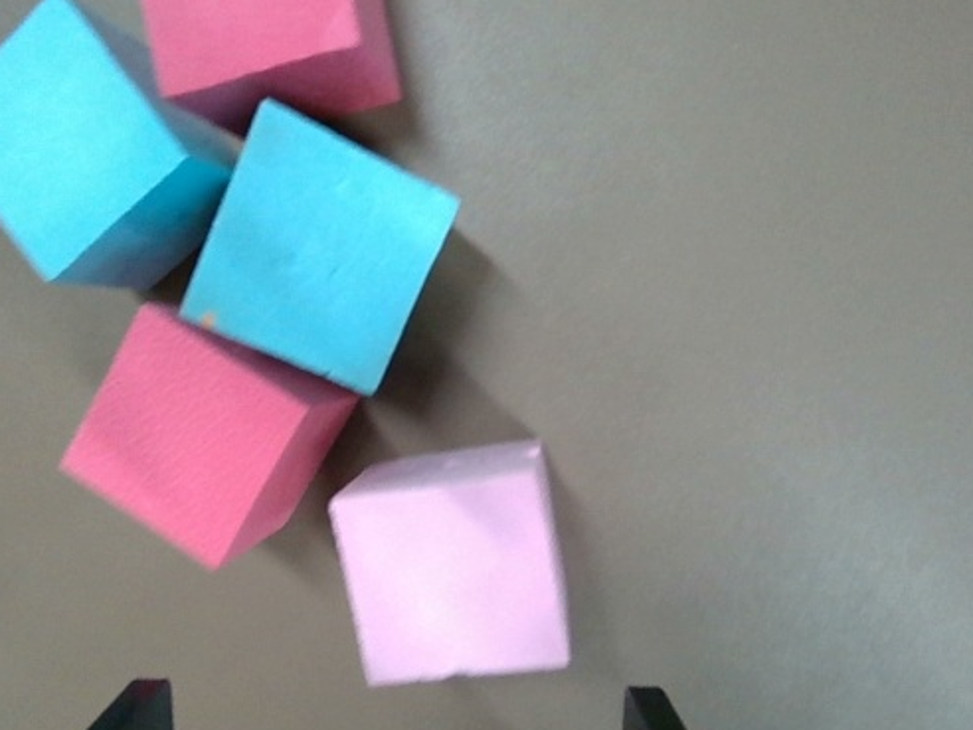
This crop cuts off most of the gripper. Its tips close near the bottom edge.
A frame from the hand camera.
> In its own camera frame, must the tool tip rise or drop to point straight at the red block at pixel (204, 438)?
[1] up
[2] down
[1]
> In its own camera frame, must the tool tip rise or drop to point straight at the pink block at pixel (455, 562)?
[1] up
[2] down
[1]
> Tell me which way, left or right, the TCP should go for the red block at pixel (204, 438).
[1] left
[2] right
[1]
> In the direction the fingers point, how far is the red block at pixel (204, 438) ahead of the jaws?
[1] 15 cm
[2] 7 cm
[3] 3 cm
[2]
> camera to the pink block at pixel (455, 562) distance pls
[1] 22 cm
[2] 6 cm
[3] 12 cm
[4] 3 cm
[1]
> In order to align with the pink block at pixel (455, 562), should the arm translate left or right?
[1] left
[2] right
[2]
